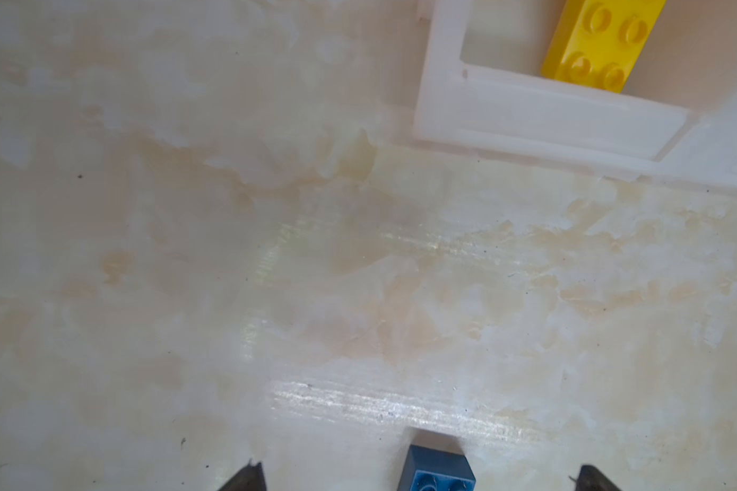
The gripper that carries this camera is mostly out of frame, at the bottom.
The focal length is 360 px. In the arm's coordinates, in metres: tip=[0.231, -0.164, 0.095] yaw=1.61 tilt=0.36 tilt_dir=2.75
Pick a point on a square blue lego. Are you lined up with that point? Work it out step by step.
Square blue lego: pixel (439, 481)
Spot straight below the gripper: (389, 362)
Error right in the image ~ 0.021 m
Error up in the image ~ -0.051 m
Image right, in the arm's axes = (cos(yaw), sin(yaw)) = (cos(1.61), sin(1.61)) = (-0.039, 0.999)
Image up, in the arm's axes = (-sin(yaw), cos(yaw)) = (-0.999, -0.039)
Move = error right * image right + error up * image up = 0.021 * (-0.039, 0.999) + (-0.051) * (-0.999, -0.039) = (0.050, 0.023) m
Target = tip + move = (0.231, -0.164) + (0.050, 0.023) = (0.281, -0.141) m
Distance to move = sqrt(0.050**2 + 0.023**2) = 0.055 m
Lined up (within 0.02 m)? 0.055 >= 0.02, so no
